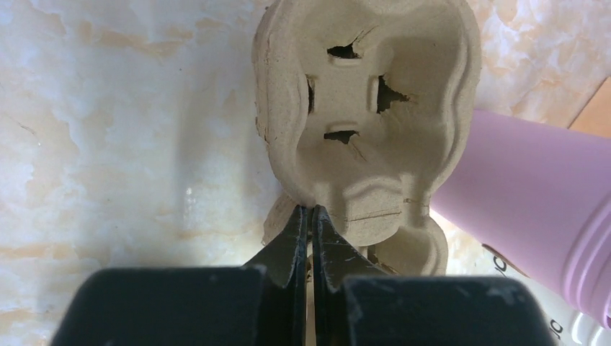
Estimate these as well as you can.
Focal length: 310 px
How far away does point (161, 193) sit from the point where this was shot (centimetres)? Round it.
21 cm
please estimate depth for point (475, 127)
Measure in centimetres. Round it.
25 cm
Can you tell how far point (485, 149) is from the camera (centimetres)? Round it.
23 cm
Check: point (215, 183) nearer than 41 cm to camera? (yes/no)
Yes
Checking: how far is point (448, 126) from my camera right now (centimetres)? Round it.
15 cm
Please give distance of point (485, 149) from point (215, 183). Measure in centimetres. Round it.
20 cm
